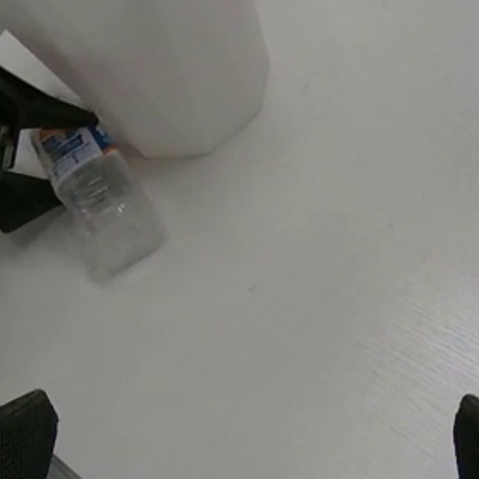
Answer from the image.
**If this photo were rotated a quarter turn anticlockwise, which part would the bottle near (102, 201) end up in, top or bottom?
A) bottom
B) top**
A)

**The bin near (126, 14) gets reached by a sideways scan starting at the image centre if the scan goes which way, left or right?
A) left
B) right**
A)

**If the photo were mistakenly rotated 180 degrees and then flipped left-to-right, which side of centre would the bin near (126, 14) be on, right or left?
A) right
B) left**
B)

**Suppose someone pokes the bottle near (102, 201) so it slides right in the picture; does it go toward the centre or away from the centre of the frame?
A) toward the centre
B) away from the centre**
A)

